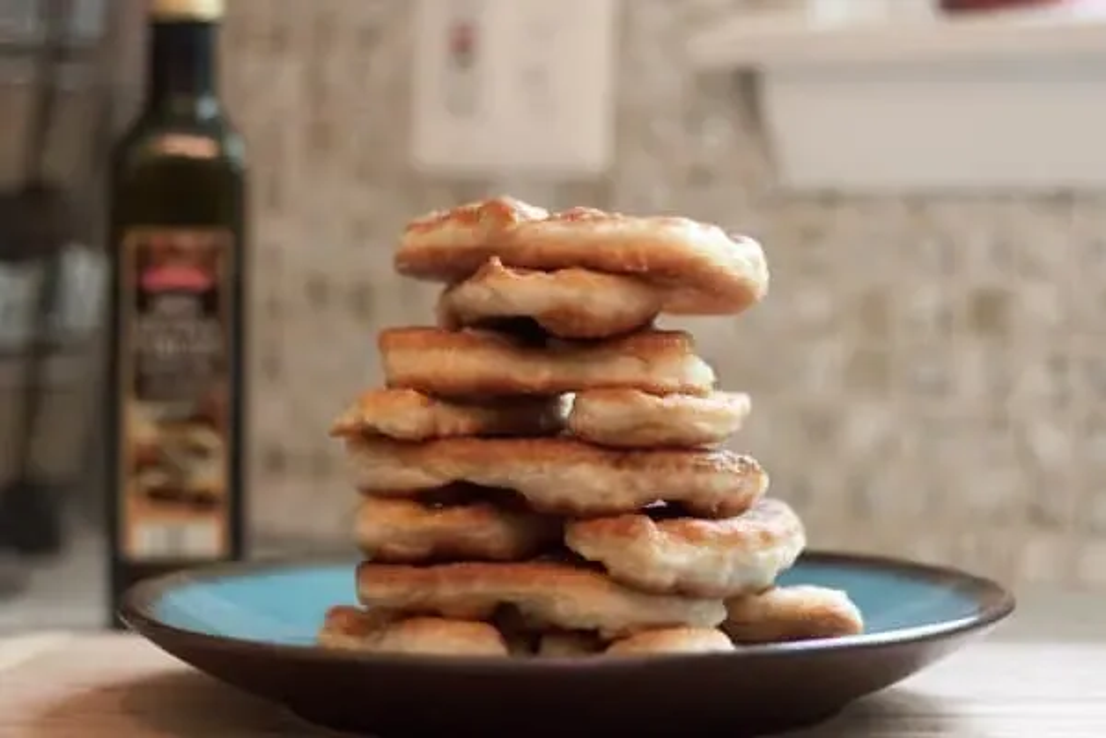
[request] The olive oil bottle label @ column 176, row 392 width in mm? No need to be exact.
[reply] 40 mm.
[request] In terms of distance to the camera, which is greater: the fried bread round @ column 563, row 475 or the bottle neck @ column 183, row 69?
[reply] The bottle neck.
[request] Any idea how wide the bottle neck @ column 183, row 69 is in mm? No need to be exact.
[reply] 25 mm.
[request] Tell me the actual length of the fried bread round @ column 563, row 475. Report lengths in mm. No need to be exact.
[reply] 117 mm.
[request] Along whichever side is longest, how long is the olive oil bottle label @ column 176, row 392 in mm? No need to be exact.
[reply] 123 mm.
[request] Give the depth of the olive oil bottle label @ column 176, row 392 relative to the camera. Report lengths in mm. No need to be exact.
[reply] 1071 mm.
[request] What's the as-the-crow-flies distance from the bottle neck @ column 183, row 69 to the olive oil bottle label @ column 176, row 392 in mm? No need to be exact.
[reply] 123 mm.
